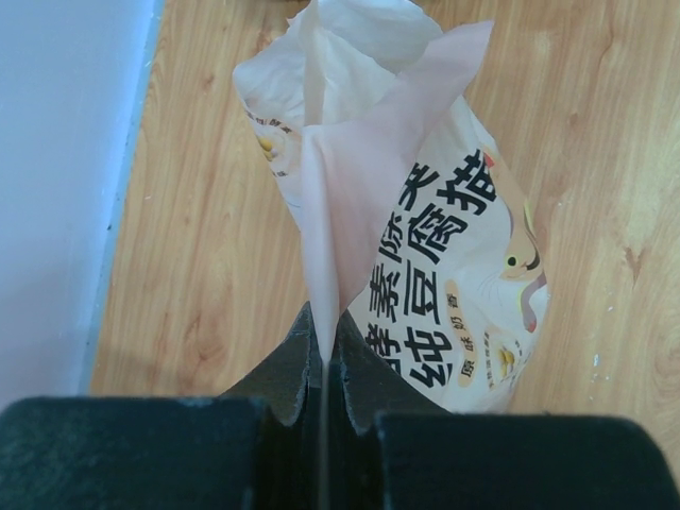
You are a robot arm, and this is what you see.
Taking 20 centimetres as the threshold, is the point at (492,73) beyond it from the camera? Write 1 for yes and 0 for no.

1

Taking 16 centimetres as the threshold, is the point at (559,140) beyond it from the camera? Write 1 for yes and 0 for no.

1

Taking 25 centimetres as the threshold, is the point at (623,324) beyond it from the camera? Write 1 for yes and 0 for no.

1

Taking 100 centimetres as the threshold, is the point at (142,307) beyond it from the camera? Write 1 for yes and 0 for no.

0

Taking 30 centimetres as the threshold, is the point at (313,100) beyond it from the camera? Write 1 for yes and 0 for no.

0

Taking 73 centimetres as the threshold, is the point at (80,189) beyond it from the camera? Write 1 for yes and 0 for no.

0

